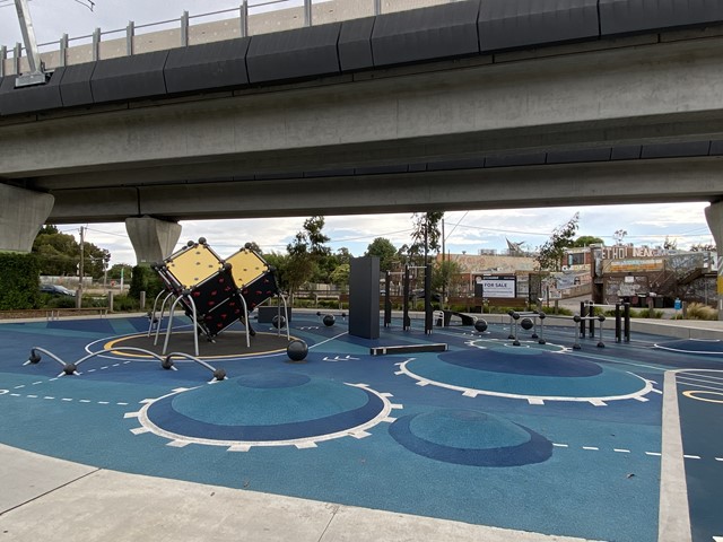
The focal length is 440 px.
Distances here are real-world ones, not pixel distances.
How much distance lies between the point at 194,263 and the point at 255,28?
7.54 metres

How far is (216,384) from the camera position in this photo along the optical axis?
782 cm

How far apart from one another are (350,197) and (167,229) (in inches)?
542

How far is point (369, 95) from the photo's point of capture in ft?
44.0

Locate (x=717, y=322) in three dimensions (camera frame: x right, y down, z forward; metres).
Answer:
(18.24, 2.63, 22.58)

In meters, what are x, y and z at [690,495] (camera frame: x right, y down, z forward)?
(3.12, 2.12, 4.18)

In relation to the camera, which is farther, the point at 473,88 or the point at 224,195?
the point at 224,195

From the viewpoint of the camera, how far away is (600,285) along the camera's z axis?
4778cm

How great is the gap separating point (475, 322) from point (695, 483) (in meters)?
17.0

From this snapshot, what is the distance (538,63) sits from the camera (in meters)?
11.4

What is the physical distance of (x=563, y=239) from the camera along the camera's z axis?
103 feet

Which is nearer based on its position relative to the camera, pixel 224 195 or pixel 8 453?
pixel 8 453

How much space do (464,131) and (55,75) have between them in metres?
14.2

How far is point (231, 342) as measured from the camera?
50.1 ft

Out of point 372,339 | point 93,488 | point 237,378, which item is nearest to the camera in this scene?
point 93,488

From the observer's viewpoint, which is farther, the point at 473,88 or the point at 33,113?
the point at 33,113

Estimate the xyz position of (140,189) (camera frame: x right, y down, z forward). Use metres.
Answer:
(-13.10, -4.86, 26.17)

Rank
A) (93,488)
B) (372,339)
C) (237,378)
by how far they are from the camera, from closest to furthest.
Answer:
(93,488) → (237,378) → (372,339)

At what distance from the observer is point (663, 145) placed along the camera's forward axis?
16.9m

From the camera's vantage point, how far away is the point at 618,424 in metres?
6.66

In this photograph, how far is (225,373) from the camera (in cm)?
977

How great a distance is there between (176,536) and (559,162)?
62.5 feet

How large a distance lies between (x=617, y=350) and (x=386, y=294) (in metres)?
10.0
